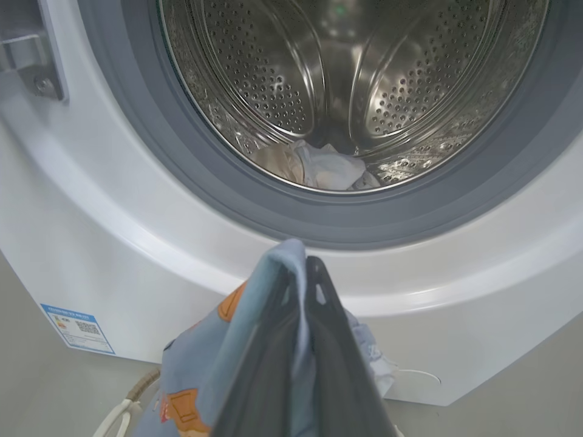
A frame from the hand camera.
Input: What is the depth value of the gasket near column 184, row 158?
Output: I'd estimate 23.3 cm.
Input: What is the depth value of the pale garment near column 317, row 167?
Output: I'd estimate 40.5 cm.
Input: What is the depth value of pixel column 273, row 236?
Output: I'd estimate 27.6 cm.
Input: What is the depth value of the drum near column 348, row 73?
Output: I'd estimate 45.6 cm.
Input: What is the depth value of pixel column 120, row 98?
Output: I'd estimate 20.3 cm.
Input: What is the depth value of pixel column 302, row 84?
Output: I'd estimate 48.5 cm.
